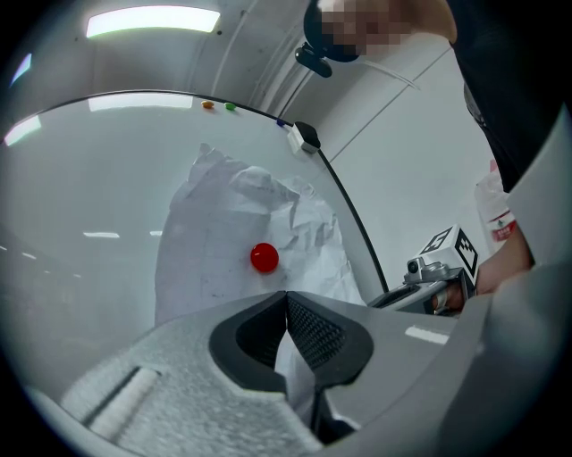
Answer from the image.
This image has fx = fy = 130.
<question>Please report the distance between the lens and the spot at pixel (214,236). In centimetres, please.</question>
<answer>11.8 cm</answer>
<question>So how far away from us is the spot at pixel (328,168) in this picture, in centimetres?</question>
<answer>35.5 cm</answer>
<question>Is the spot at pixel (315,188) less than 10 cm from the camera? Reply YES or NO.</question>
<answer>NO</answer>
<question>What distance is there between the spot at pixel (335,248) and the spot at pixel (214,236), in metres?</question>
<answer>0.155 m</answer>
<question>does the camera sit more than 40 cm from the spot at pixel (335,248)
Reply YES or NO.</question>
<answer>NO</answer>
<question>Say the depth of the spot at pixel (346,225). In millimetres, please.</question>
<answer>262 mm</answer>
